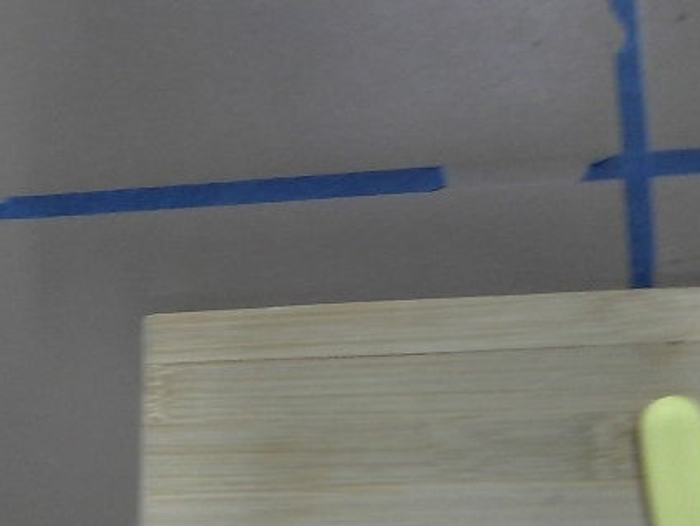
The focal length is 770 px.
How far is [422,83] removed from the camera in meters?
0.315

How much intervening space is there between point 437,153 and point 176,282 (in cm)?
11.8

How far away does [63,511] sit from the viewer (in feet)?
0.978

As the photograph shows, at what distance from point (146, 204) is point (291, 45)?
0.296 feet

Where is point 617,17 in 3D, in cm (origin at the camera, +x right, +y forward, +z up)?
(10.6, 31.4, 9.8)

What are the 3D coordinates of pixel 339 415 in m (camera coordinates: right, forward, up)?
(-0.004, 0.283, -0.056)

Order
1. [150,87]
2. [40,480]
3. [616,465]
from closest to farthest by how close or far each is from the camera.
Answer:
1. [616,465]
2. [40,480]
3. [150,87]

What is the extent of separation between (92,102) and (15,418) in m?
0.137

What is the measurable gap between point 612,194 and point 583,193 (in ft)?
0.036

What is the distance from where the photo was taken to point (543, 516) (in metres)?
0.274

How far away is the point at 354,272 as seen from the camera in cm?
30.5

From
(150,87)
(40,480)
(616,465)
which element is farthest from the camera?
(150,87)

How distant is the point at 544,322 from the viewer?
283 millimetres

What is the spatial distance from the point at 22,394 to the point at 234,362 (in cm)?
9.4

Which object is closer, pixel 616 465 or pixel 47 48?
pixel 616 465

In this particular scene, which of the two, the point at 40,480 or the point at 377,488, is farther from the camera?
the point at 40,480

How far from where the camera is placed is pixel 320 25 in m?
0.321

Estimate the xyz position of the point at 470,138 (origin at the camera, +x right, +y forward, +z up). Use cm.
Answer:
(4.8, 31.1, 5.0)

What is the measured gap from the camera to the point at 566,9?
31.6cm

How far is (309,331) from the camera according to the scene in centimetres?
28.9

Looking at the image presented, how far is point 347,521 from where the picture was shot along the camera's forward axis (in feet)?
0.909

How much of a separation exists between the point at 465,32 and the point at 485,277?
0.101 m

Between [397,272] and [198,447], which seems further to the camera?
[397,272]
